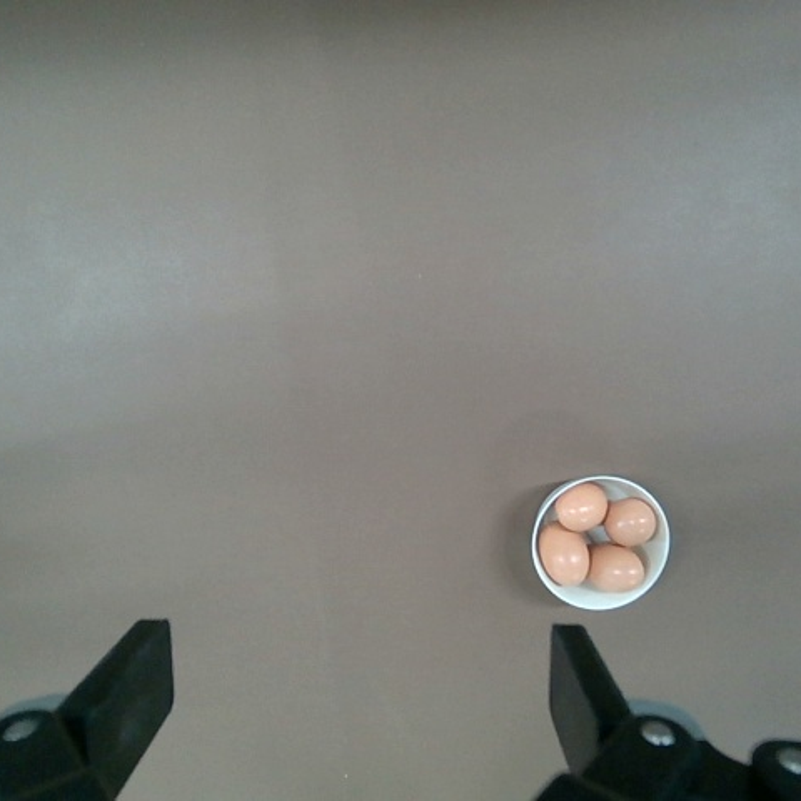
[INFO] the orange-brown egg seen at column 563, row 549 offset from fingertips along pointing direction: 37.4 centimetres.
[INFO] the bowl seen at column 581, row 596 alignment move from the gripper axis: 16.3 centimetres right; 15.2 centimetres down.
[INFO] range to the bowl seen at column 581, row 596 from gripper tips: 43.6 centimetres.
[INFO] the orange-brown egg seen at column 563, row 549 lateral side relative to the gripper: Right.
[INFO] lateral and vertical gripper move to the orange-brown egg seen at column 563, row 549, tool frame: 14.5 centimetres right; 10.9 centimetres down.
